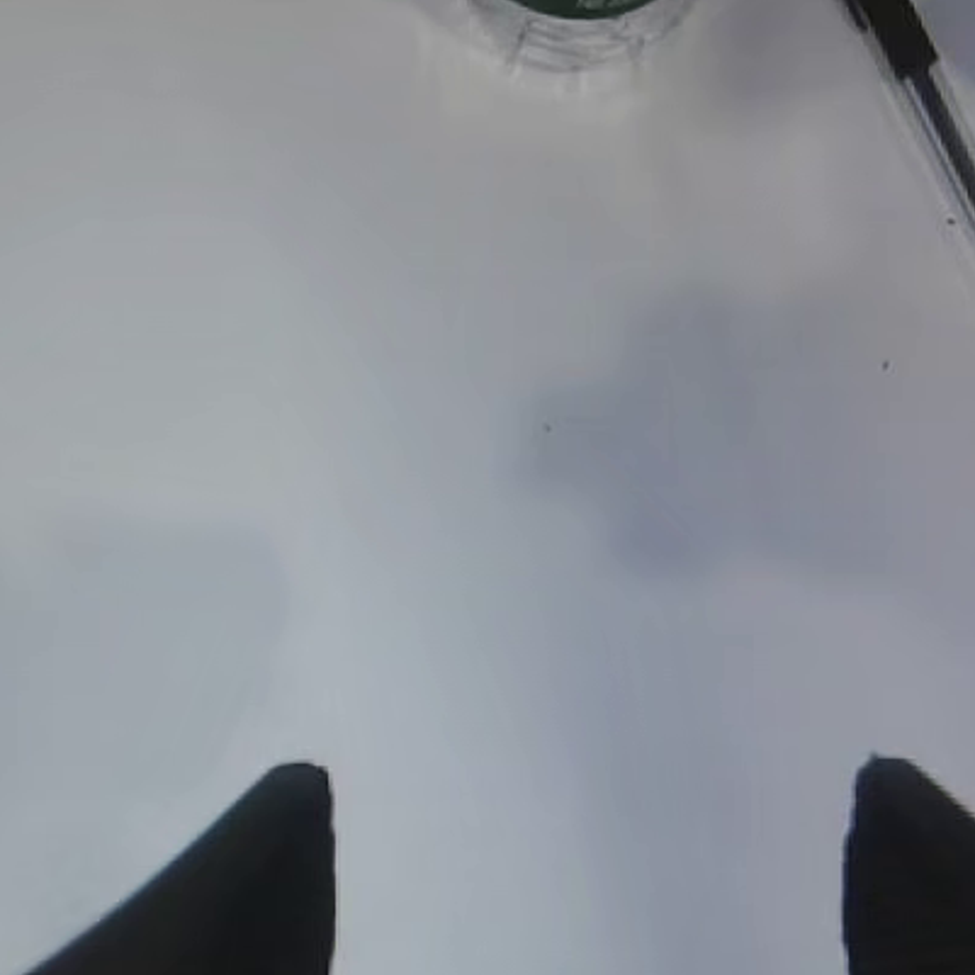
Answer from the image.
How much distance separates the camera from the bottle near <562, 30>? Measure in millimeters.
274 mm.
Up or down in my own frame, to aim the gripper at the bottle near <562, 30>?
Up.
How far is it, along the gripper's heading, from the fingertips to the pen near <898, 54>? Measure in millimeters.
221 mm.
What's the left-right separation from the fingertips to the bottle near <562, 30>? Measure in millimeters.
5 mm left.
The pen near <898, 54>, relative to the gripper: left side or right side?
Right.
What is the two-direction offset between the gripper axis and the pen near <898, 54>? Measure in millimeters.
78 mm right, 76 mm up.
